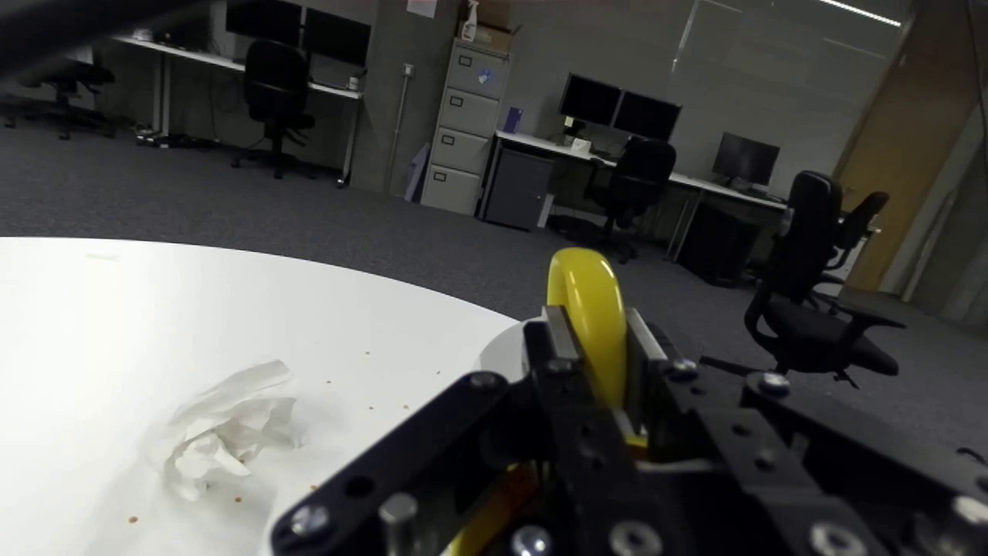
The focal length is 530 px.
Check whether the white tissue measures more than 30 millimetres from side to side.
Yep.
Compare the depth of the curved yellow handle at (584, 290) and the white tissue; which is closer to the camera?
curved yellow handle
